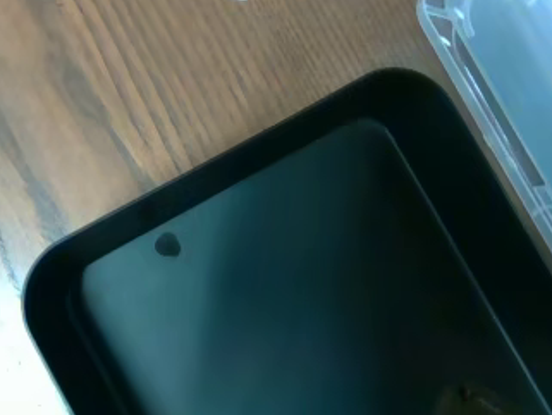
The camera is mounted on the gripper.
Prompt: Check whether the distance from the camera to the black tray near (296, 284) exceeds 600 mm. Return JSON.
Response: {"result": false}

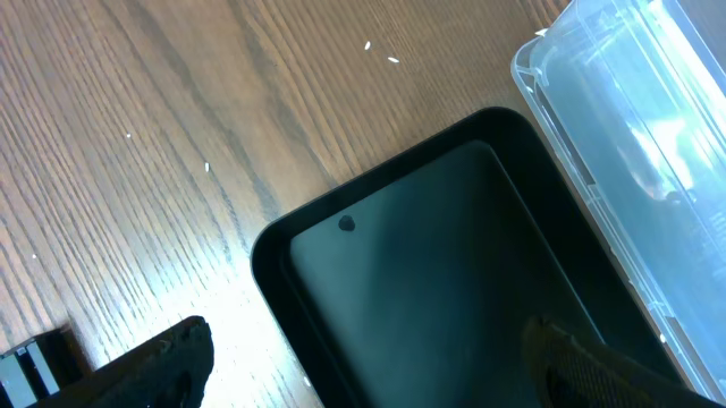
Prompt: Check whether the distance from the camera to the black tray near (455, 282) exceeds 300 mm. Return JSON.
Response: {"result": false}

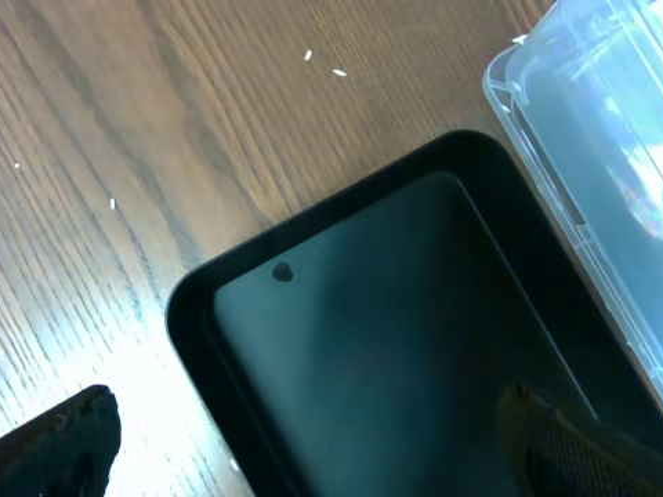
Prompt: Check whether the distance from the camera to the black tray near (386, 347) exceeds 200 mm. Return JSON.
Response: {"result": true}

